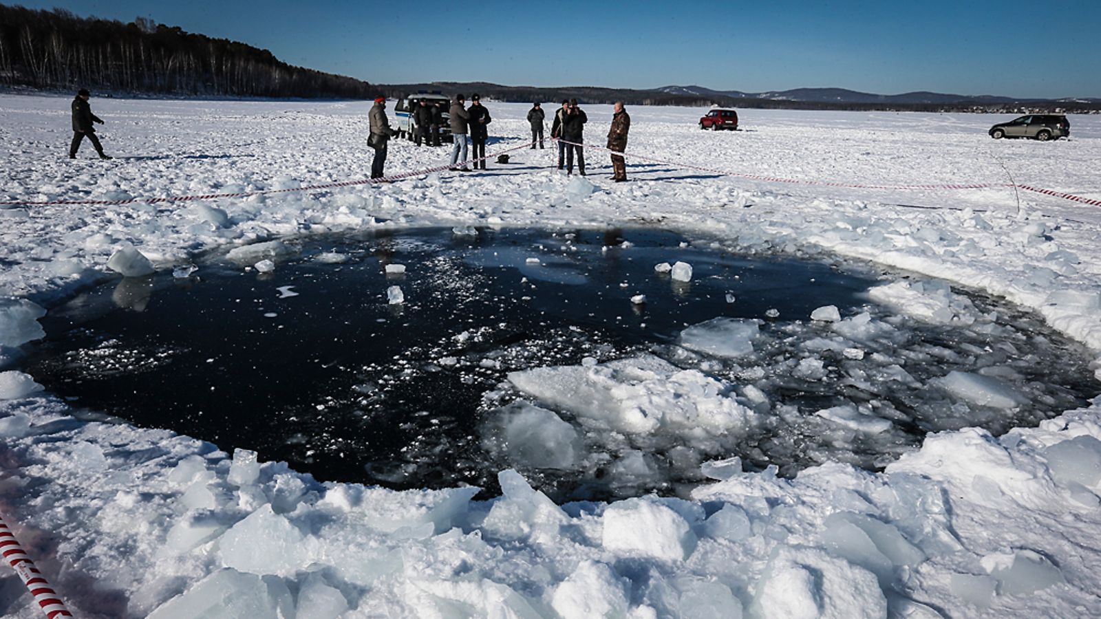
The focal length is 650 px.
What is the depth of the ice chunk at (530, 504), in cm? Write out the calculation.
Edge pixels: (497, 498), (570, 522)
True size ≈ 29.8 cm
Size in pixels = sqrt((570 - 497)^2 + (522 - 498)^2) = 77 px
Distance from the camera = focal length * true size / size in pixels = 650 * 29.8 / 77 = 251.6 cm
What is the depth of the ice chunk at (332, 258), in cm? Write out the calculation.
Edge pixels: (315, 257), (349, 257)
True size ≈ 35.7 cm
Size in pixels = 349 - 315 = 34 px
Distance from the camera = focal length * true size / size in pixels = 650 * 35.7 / 34 = 682.5 cm
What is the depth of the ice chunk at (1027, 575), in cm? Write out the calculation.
Edge pixels: (981, 561), (1064, 579)
True size ≈ 28.9 cm
Size in pixels = sqrt((1064 - 981)^2 + (579 - 561)^2) = 85 px
Distance from the camera = focal length * true size / size in pixels = 650 * 28.9 / 85 = 221.0 cm
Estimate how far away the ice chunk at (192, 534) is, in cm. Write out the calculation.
Edge pixels: (166, 548), (216, 515)
True size ≈ 22.2 cm
Size in pixels = sqrt((216 - 166)^2 + (548 - 515)^2) = 60 px
Distance from the camera = focal length * true size / size in pixels = 650 * 22.2 / 60 = 240.5 cm
